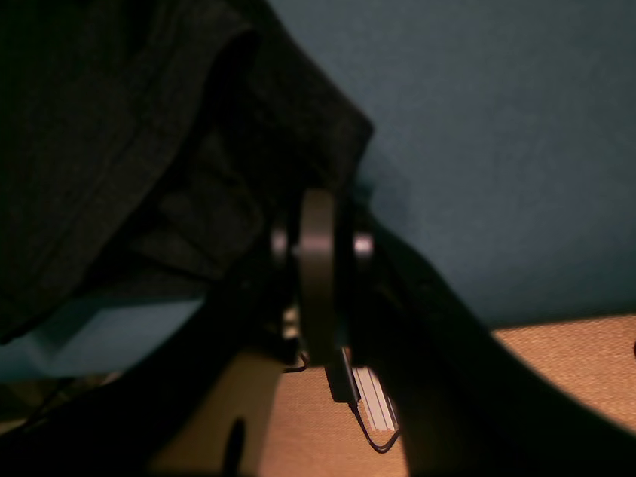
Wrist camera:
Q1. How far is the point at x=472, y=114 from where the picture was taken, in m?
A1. 0.110m

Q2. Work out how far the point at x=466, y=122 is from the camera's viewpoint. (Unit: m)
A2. 0.112m

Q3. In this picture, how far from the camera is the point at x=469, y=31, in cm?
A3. 10.6cm

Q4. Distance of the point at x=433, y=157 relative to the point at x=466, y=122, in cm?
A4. 1.3cm

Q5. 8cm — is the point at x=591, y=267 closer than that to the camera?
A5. no

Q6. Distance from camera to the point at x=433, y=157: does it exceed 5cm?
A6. yes

